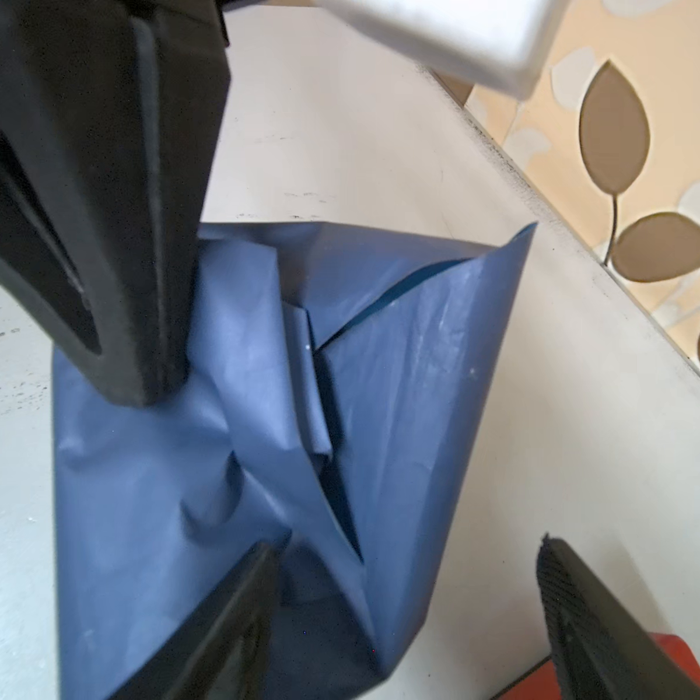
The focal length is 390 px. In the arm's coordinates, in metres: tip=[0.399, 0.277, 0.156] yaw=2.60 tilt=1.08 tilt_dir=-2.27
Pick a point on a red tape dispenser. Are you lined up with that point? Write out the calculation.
Red tape dispenser: pixel (653, 665)
Going straight down, the gripper lands at: (405, 566)
Gap right in the image: about 0.025 m
Gap up in the image: about -0.015 m
Image right, in the arm's axes = (cos(yaw), sin(yaw)) = (cos(2.60), sin(2.60)) = (-0.857, 0.516)
Image up, in the arm's axes = (-sin(yaw), cos(yaw)) = (-0.516, -0.857)
Move = gap right * image right + gap up * image up = 0.025 * (-0.857, 0.516) + (-0.015) * (-0.516, -0.857) = (-0.014, 0.026) m
Target = tip + move = (0.399, 0.277) + (-0.014, 0.026) = (0.385, 0.303) m
Length of the move = sqrt((-0.014)^2 + 0.026^2) = 0.030 m
Lined up (within 0.02 m)? 0.030 >= 0.02, so no
